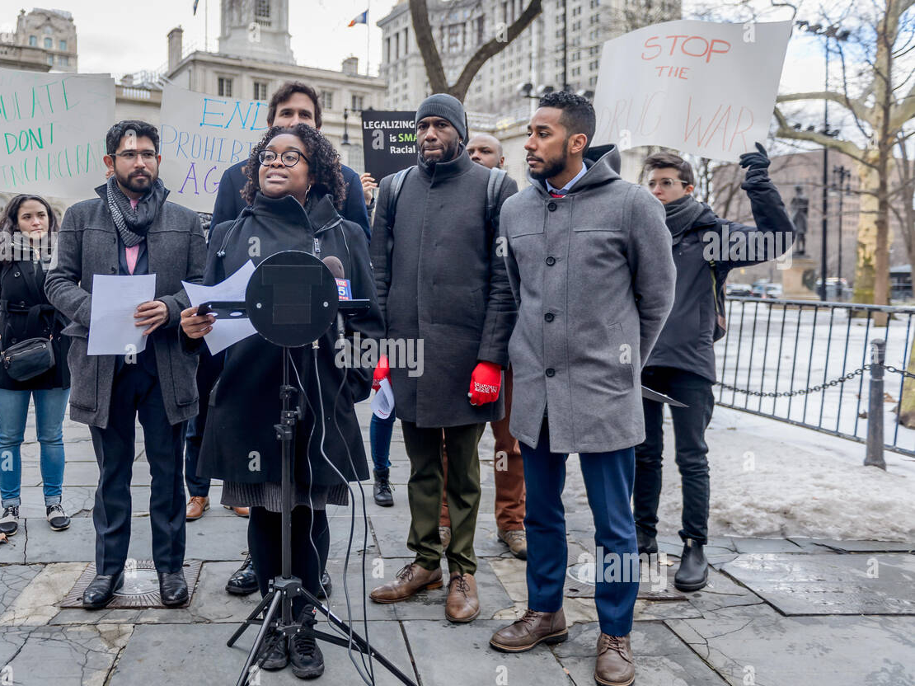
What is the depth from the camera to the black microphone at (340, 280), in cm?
300.5
